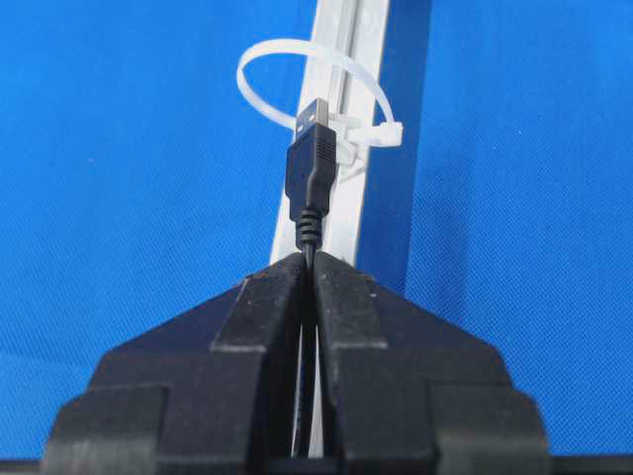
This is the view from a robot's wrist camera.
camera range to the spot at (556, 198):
26.7 cm
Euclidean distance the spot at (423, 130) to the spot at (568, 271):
8.3 cm
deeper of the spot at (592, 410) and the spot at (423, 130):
the spot at (423, 130)
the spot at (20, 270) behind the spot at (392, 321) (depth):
14.1 cm
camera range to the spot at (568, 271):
25.4 cm
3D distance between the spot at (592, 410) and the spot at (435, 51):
16.6 cm
